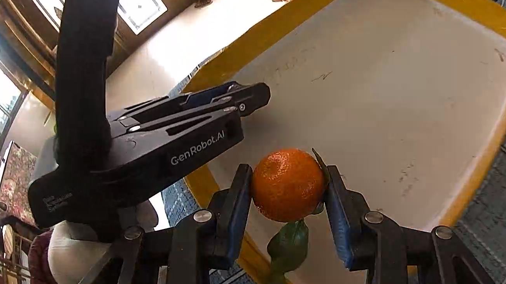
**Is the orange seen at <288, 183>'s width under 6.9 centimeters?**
Yes

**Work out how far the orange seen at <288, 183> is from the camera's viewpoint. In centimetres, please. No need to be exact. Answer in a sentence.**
The orange seen at <288, 183> lies at roughly 10 centimeters from the camera.

